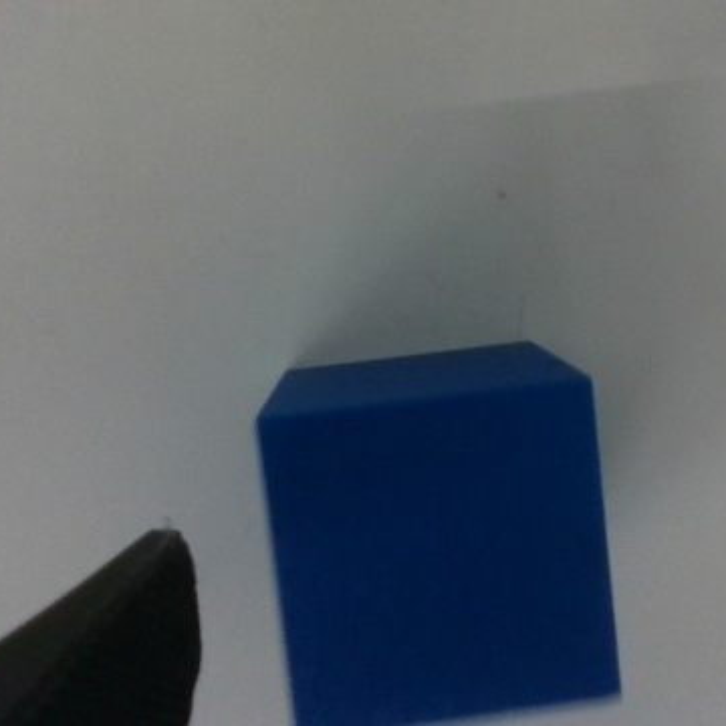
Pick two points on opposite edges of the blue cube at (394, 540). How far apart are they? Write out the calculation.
Actual span ≈ 4.6 cm
Edge pixels: (274, 555), (601, 516)
Apparent span = √((601 - 274)² + (555 - 516)²) = 329 px
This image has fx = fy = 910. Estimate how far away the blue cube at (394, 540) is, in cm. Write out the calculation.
Distance from the camera = focal length × actual span / apparent span = 910 × 4.6 / 329 = 12.7 cm
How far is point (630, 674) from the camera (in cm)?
18.7
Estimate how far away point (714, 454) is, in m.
0.184
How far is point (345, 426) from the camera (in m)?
0.122
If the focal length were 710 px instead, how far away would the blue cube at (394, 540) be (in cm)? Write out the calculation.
Distance from the camera = focal length × actual span / apparent span = 710 × 4.6 / 329 = 9.9 cm
